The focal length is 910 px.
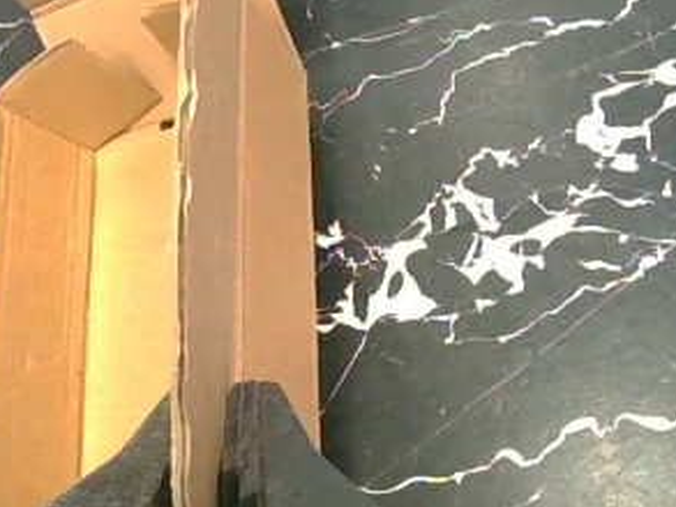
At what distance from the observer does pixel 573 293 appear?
28.4cm

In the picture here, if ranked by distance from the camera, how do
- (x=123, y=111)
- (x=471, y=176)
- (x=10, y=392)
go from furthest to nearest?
(x=123, y=111) → (x=471, y=176) → (x=10, y=392)

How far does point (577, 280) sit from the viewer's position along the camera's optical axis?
28.6 cm

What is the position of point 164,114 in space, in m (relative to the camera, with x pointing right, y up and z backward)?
(-0.064, 0.051, -0.334)

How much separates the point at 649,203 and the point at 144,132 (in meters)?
0.18

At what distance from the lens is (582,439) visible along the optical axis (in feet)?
0.88

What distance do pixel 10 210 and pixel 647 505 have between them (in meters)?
0.22

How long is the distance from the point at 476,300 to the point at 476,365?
0.069 feet

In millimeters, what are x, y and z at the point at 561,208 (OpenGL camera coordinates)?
(70, 14, -295)

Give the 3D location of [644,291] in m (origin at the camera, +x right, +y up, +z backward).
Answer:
(0.092, -0.012, -0.280)

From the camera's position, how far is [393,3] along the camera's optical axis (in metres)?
0.34

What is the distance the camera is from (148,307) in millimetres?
302

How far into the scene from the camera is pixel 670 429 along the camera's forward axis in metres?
0.26

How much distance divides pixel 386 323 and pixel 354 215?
0.04m

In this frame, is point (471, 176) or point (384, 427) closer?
point (384, 427)

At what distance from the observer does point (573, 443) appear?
0.878 ft

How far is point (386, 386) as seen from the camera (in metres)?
0.29

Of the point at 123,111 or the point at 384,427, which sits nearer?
the point at 384,427

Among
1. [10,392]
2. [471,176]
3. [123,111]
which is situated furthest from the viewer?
[123,111]

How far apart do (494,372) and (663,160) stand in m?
0.09

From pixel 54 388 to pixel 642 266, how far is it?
0.19 m

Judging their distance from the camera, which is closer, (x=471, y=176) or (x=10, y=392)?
(x=10, y=392)

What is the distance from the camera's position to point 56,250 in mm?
308
